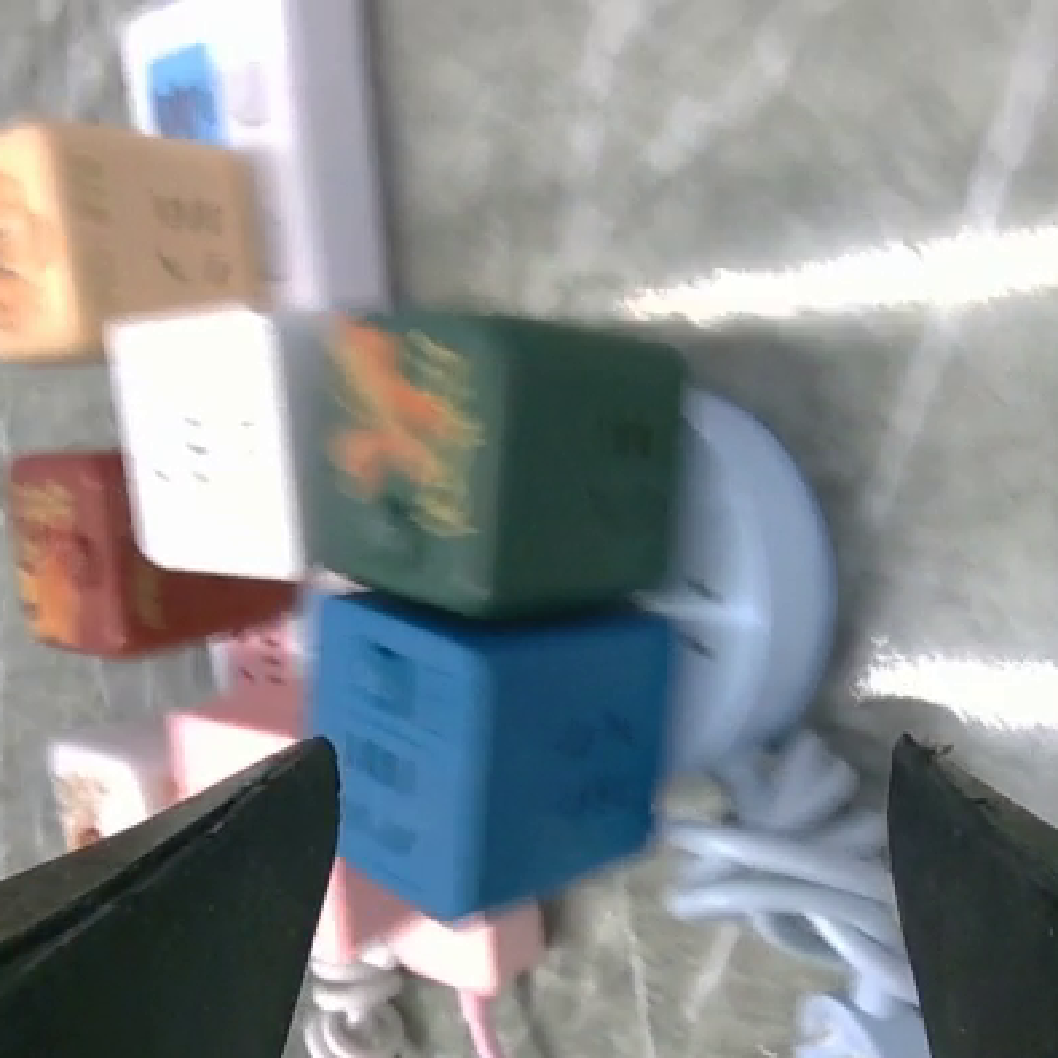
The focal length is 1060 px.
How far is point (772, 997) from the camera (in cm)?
29.6
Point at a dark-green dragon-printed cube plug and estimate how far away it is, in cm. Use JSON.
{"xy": [496, 462], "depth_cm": 19.1}
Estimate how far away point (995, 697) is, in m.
0.24
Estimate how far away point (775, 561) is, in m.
0.23
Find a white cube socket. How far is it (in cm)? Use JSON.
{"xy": [223, 389], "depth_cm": 23.5}
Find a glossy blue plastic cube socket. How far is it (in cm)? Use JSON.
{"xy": [502, 748], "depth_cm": 20.3}
